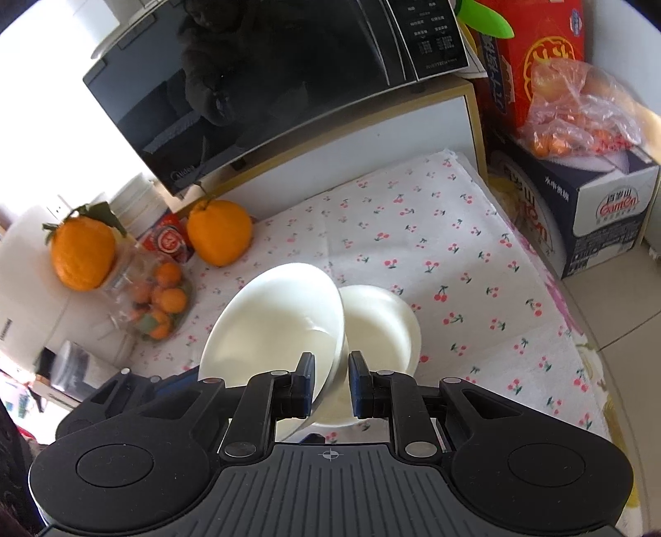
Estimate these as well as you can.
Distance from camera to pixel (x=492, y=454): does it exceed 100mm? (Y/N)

N

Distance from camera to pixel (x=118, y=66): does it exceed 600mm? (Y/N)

N

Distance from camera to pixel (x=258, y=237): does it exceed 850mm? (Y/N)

N

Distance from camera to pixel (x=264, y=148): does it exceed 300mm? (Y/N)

Y

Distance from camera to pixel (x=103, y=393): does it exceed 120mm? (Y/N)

Y

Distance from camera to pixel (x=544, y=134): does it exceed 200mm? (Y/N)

Y

